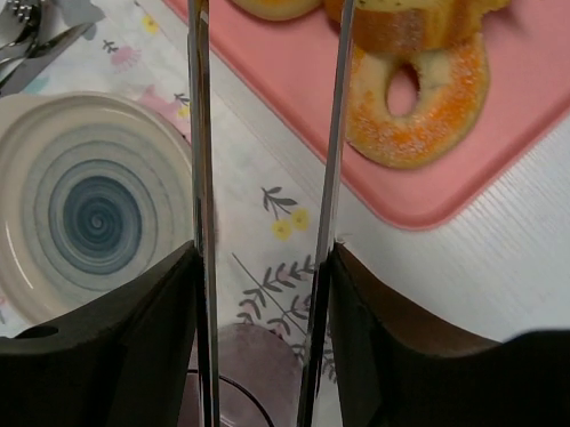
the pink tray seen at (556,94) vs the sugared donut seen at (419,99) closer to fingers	The sugared donut.
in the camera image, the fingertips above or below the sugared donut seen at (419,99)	Below.
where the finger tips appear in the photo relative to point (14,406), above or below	Above.
